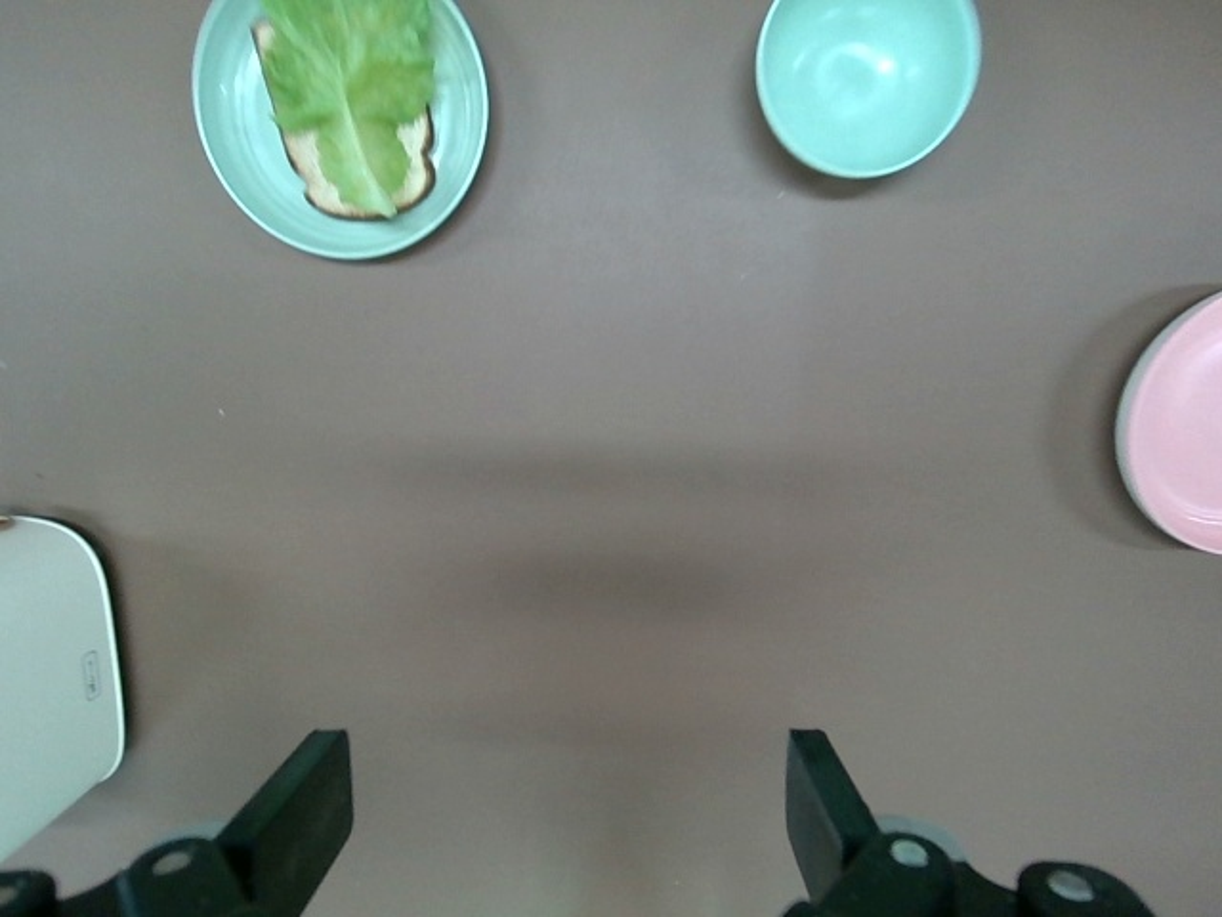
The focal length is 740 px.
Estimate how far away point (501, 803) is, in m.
0.623
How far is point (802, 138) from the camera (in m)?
0.491
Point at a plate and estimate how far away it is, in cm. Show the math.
Position in the image: (1169, 425)
Edges: (1169, 325), (1169, 533)
Apparent size = 533 - 325 = 208 px
Physical size ≈ 15.0 cm
Depth = focal length · physical size / apparent size = 740 · 15.0 / 208 = 53.4 cm
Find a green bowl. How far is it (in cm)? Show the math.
Position in the image: (863, 81)
Edges: (757, 88), (972, 88)
Apparent size = 972 - 757 = 215 px
Physical size ≈ 13.6 cm
Depth = focal length · physical size / apparent size = 740 · 13.6 / 215 = 46.8 cm
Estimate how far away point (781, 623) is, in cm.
58.0
